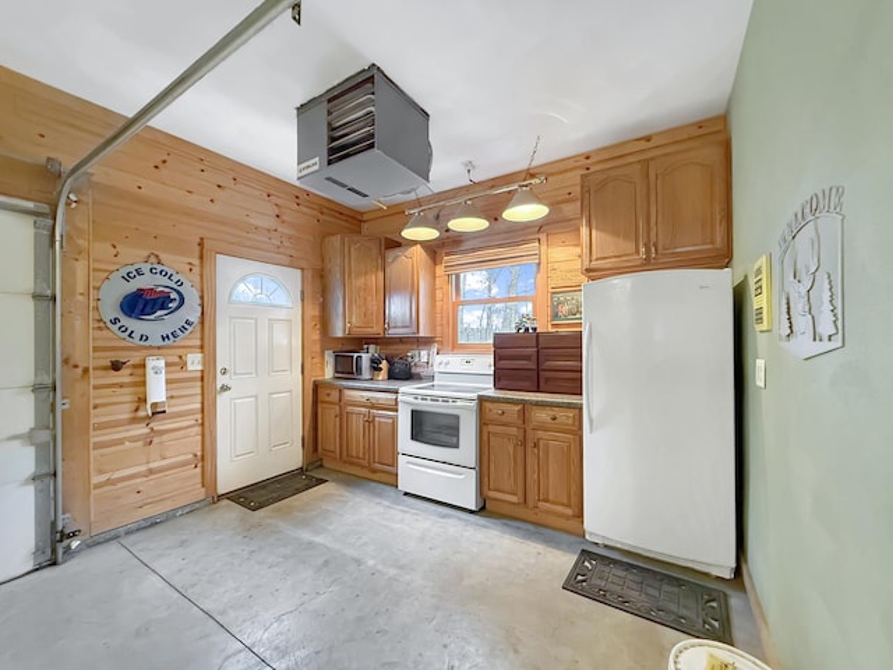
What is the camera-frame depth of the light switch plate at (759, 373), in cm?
171.7
